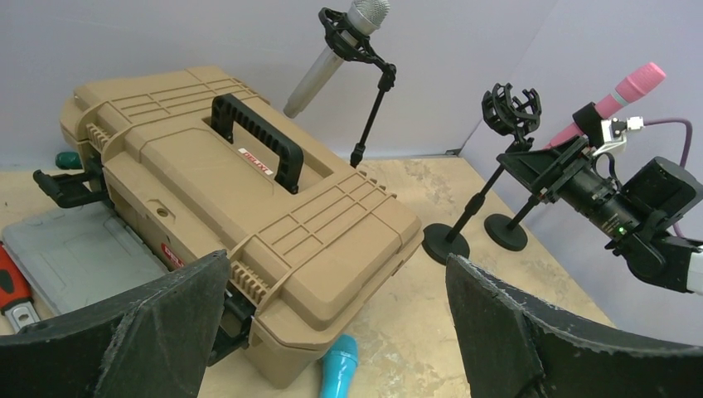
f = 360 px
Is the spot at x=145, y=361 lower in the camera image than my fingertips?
yes
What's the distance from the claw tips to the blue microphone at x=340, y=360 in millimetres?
369
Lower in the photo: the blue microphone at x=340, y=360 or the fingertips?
the blue microphone at x=340, y=360
